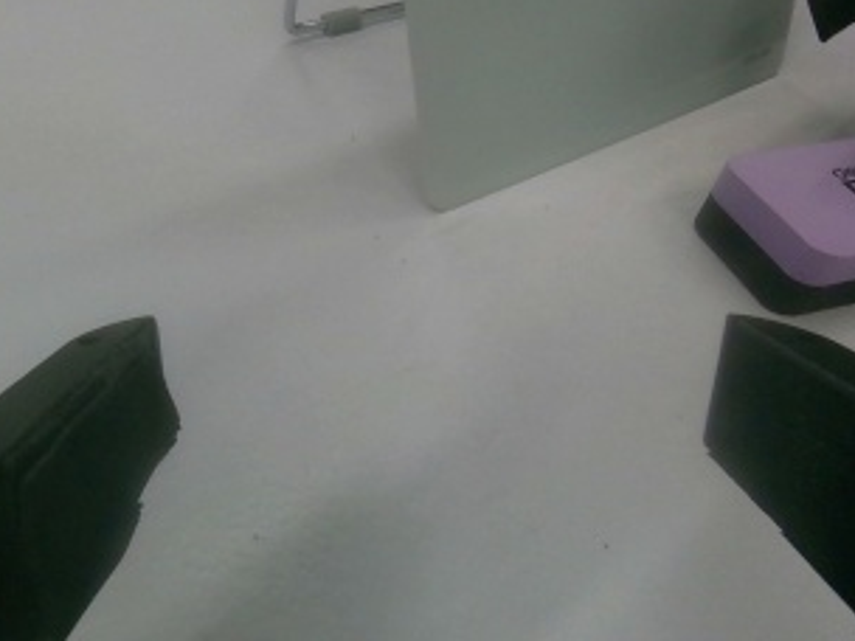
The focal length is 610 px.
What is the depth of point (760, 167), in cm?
19.9
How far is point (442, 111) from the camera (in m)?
0.20
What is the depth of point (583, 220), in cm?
22.0
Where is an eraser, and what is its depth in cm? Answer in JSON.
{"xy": [833, 220], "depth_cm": 18.4}
